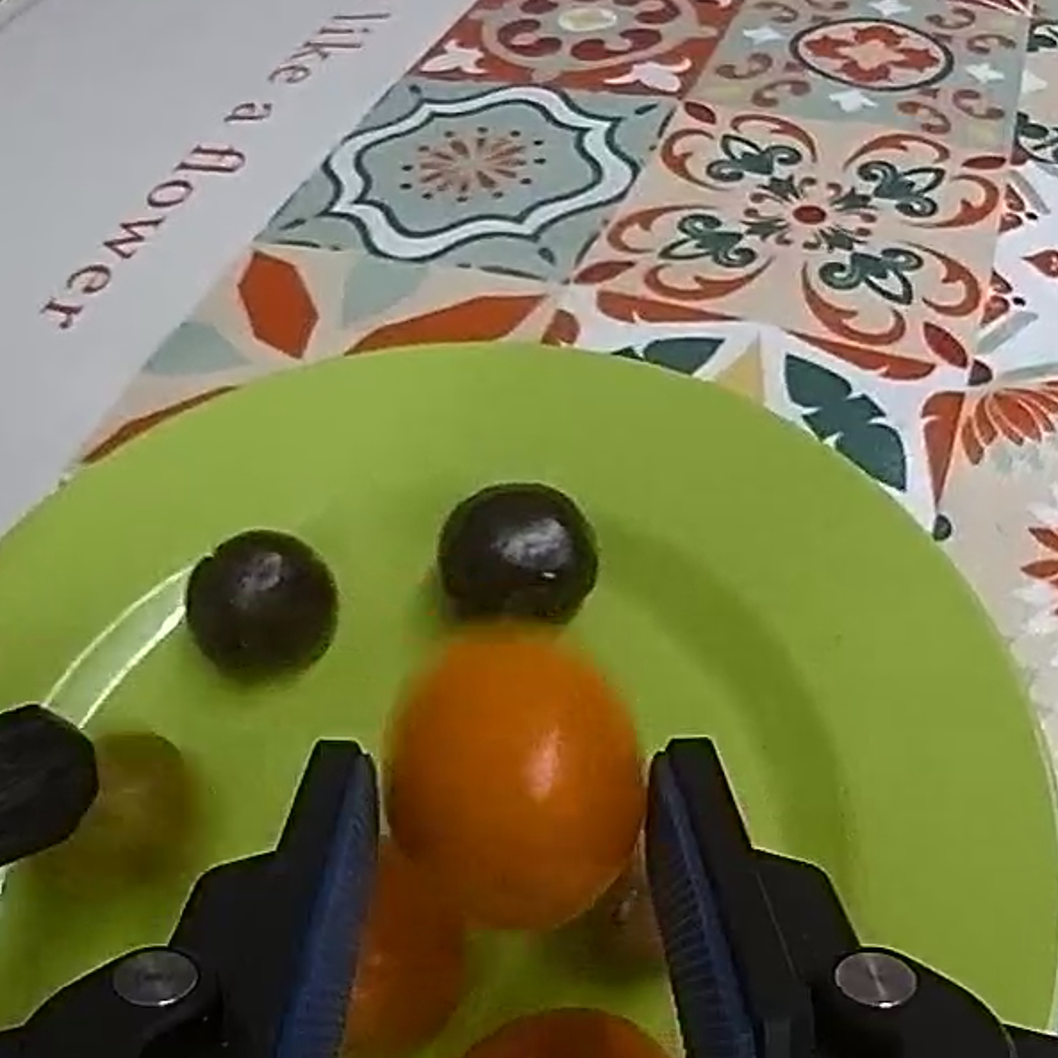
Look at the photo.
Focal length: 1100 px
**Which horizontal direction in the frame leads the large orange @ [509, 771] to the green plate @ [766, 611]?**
Right

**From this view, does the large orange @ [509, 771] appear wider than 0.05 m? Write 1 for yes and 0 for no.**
0

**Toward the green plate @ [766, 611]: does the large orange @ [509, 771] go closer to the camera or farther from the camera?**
Farther

